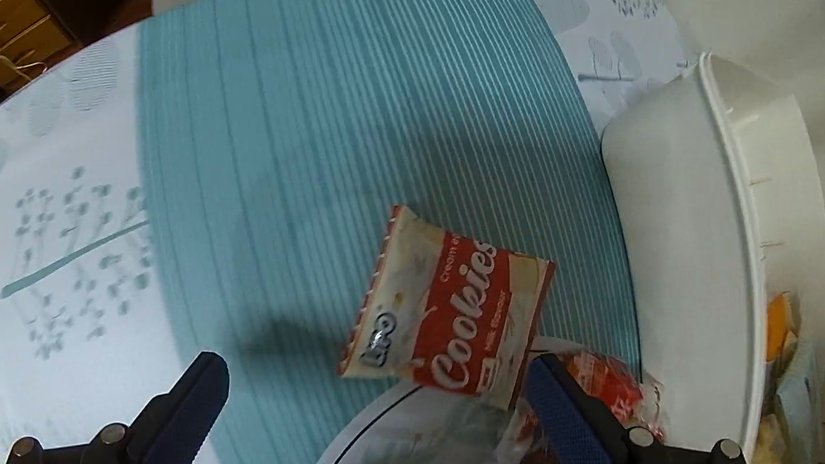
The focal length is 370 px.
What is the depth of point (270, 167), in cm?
14.2
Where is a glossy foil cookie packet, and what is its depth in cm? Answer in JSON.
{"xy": [450, 309], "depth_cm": 13.7}
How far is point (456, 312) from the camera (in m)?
0.138
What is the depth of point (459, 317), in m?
0.138
